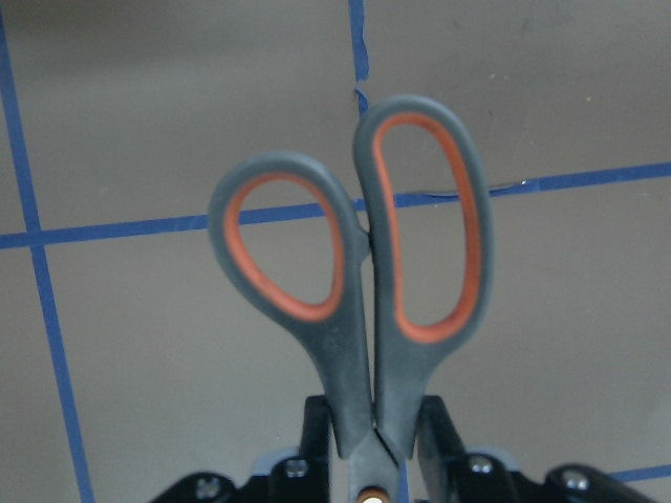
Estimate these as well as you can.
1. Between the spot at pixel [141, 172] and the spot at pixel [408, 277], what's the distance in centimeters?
20.2
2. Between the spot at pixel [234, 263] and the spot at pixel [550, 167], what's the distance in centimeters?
28.4
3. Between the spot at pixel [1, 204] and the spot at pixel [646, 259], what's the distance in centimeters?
46.3
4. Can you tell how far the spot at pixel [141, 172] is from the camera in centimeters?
33.6
